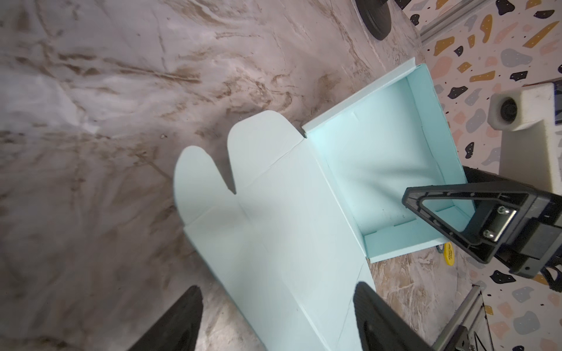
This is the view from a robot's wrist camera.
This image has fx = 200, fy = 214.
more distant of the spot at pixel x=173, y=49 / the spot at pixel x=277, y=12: The spot at pixel x=277, y=12
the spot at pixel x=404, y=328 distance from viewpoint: 6.6 cm
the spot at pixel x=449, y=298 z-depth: 40.9 cm
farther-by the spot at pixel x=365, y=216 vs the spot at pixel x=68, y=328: 15.2 cm
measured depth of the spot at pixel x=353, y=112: 21.3 cm
